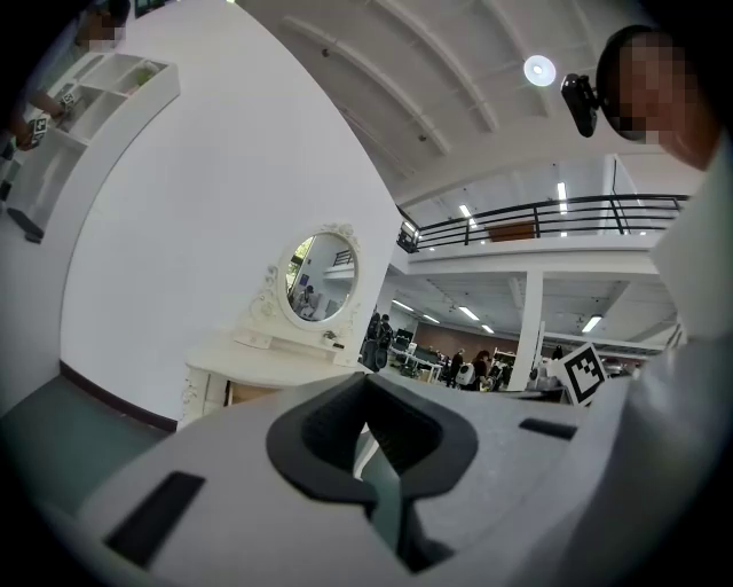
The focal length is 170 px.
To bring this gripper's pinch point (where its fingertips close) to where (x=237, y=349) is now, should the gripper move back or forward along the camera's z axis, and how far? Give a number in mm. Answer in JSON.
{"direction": "forward", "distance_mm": 511}

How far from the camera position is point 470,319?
5.58 metres

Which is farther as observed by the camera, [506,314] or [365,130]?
[506,314]

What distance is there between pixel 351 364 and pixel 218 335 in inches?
29.73

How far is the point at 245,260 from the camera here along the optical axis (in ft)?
2.62

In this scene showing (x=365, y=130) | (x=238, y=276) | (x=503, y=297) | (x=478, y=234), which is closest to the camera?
(x=238, y=276)

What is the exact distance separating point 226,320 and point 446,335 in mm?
6845

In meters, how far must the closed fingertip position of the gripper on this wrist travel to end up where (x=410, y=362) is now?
6.62

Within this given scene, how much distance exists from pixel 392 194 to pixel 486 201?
3426 mm

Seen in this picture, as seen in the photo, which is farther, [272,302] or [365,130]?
[365,130]

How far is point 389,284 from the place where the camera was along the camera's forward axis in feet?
17.36

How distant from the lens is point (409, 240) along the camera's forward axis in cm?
425.0

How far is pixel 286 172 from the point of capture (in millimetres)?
877

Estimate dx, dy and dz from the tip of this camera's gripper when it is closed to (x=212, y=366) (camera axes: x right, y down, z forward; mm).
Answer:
(-481, 189, 292)

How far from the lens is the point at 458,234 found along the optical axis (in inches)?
134.80

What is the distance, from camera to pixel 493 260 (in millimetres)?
2479

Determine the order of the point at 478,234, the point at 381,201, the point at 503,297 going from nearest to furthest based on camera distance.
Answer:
the point at 381,201 < the point at 478,234 < the point at 503,297

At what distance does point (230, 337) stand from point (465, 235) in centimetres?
405.7

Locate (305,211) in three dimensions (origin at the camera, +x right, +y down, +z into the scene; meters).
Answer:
(-0.364, -0.467, 0.968)

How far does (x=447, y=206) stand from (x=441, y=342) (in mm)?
5285

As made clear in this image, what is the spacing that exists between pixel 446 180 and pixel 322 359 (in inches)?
213.04

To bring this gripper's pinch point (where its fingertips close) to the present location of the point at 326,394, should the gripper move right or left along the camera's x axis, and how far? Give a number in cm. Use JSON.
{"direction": "left", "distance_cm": 2.7}

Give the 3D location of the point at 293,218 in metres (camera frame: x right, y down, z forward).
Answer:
(-0.420, -0.411, 0.932)

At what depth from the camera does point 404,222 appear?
423.8cm

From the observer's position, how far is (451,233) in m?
3.85

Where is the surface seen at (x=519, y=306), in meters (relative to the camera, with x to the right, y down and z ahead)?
(3.405, 0.411, 3.044)

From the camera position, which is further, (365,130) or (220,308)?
(365,130)
